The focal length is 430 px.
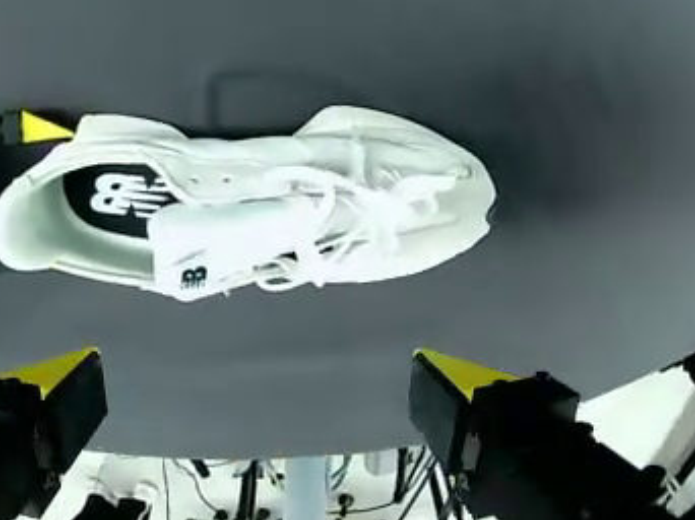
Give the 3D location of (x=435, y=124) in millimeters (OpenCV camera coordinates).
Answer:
(63, -89, 278)

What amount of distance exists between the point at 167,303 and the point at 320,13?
0.795 feet

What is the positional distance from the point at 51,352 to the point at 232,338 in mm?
184

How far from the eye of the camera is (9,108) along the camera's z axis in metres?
0.228

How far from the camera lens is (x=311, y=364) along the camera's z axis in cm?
35.5

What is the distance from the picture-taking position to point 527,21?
25.2 cm

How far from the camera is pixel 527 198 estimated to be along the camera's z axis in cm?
31.1

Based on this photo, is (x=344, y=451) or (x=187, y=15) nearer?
(x=187, y=15)

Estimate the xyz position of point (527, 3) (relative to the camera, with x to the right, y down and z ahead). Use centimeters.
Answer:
(13.9, -17.3, 24.6)

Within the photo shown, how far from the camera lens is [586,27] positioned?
0.257 m

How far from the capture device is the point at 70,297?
0.995ft

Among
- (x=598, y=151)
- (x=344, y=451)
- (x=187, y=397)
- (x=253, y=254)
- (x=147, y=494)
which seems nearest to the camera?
(x=253, y=254)

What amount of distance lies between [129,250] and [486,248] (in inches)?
10.12

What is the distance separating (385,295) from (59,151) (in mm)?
249

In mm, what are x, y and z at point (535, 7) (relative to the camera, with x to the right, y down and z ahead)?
(146, -171, 248)

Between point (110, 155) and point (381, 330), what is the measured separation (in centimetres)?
24.3

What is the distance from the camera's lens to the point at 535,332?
1.225 feet

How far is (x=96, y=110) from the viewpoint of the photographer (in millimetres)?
242

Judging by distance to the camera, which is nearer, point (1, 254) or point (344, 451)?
point (1, 254)

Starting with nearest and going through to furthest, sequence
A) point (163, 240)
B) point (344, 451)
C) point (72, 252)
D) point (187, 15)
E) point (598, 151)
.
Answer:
point (163, 240)
point (72, 252)
point (187, 15)
point (598, 151)
point (344, 451)

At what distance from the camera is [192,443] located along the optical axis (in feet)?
1.287

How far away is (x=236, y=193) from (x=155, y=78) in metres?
0.134

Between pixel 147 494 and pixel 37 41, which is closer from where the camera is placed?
pixel 37 41
